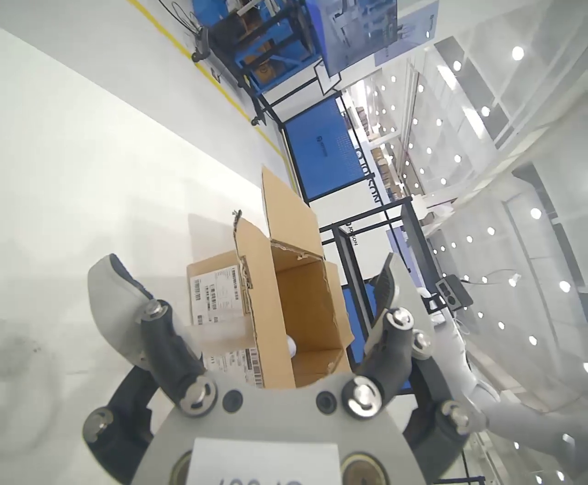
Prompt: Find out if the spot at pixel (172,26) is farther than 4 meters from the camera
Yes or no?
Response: No

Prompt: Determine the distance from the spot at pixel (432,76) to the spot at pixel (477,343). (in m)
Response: The spot at pixel (432,76) and the spot at pixel (477,343) sit about 5.67 meters from each other.

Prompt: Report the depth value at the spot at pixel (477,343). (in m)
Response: Relative to the camera, the spot at pixel (477,343) sits at a depth of 4.69 meters.

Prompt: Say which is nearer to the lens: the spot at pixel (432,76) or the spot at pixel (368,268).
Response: Of the spot at pixel (432,76) and the spot at pixel (368,268), the shallower in depth is the spot at pixel (368,268).

